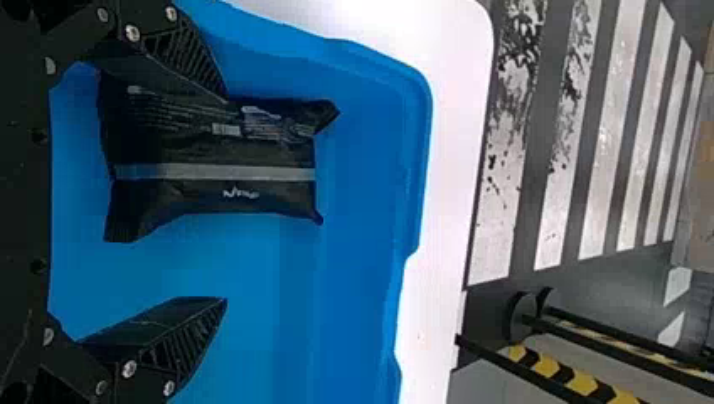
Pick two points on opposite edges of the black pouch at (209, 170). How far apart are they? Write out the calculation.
Physical span: about 11.0 cm
Edge pixels: (106, 158), (313, 183)
Span in pixels = sqrt((313 - 106)^2 + (183 - 158)^2) = 209 px
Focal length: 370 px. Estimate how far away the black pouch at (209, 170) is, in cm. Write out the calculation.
Distance = focal length * physical span / span in pixels = 370 * 11.0 / 209 = 19.5 cm
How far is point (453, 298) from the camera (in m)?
0.418
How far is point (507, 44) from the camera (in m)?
1.748
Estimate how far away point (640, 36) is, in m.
2.919
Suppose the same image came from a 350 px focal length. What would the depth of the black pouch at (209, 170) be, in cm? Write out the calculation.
Distance = focal length * physical span / span in pixels = 350 * 11.0 / 209 = 18.4 cm
